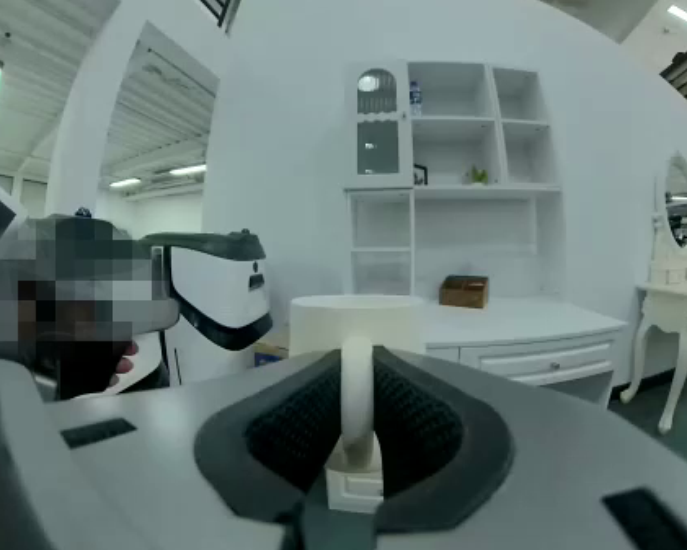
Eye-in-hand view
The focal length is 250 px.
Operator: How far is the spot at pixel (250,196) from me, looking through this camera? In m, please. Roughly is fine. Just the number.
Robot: 1.5
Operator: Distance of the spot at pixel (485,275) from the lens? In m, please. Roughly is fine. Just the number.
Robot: 1.1
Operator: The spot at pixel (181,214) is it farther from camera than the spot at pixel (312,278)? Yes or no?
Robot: Yes.
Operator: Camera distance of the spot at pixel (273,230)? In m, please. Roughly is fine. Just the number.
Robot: 1.4
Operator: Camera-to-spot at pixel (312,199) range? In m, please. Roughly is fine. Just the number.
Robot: 1.4
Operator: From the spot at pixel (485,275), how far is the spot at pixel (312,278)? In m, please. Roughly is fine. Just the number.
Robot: 0.9
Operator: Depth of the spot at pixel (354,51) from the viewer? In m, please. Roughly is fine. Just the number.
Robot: 1.2
